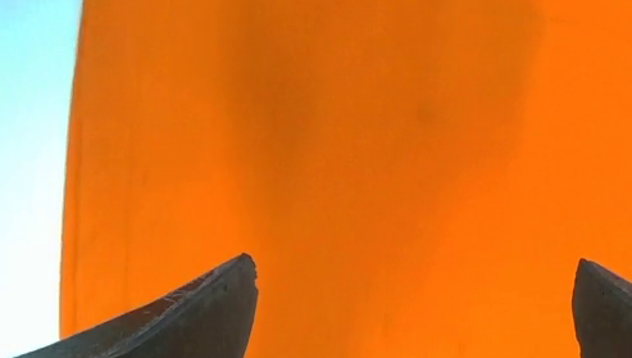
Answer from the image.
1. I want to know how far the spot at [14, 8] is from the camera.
265 millimetres
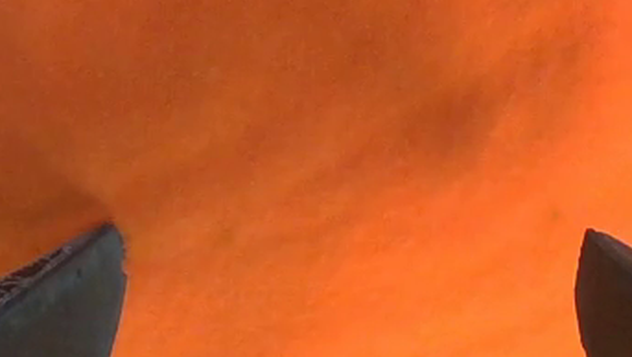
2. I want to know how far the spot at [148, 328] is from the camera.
168 millimetres
